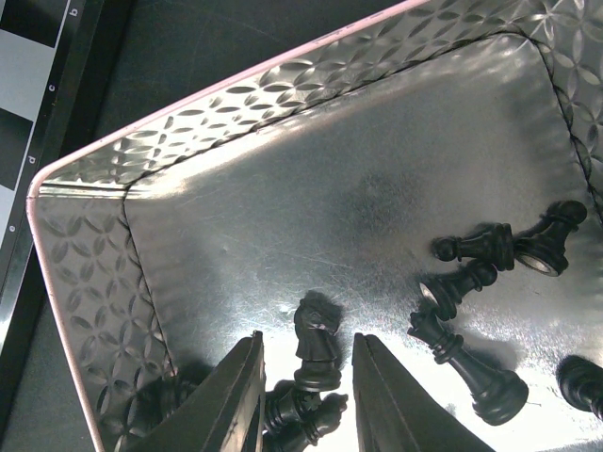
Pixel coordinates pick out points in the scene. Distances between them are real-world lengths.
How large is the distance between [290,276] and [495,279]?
7.2 cm

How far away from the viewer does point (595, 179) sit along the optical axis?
0.377 feet

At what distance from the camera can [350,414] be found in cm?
14.2

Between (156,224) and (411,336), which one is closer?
(411,336)

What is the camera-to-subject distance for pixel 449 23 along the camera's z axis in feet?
0.347

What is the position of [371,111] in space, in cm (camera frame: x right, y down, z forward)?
(2.7, -4.2, 13.5)

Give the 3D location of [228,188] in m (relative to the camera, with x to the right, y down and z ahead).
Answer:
(-0.028, -0.015, 0.149)

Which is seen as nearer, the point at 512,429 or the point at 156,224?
the point at 512,429

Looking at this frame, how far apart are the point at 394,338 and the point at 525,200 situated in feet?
0.220

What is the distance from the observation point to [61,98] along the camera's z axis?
15.2 centimetres

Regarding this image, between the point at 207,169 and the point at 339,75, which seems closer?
the point at 339,75

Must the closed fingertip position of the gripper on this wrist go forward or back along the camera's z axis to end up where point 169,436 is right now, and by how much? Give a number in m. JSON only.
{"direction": "back", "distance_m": 0.044}

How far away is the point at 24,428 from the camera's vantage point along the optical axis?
0.601 feet

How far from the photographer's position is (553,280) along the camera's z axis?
12.4 cm

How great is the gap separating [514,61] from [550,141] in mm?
30

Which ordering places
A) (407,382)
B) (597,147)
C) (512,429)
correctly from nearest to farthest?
(407,382), (597,147), (512,429)

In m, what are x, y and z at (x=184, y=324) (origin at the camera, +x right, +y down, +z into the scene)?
(-0.048, 0.041, 0.156)

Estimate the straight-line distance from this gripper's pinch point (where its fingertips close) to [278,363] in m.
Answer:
0.057

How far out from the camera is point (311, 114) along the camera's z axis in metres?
0.140

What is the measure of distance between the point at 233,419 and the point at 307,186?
0.094 m

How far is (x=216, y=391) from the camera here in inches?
2.51

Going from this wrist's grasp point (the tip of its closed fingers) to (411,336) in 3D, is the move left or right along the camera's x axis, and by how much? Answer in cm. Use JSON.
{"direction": "right", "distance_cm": 3.9}

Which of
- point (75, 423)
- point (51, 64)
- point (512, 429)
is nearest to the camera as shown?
point (512, 429)

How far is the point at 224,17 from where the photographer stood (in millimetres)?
150

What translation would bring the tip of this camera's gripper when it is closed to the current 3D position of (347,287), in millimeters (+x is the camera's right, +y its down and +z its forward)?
(16, -10, 45)

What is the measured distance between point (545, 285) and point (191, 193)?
5.36 inches
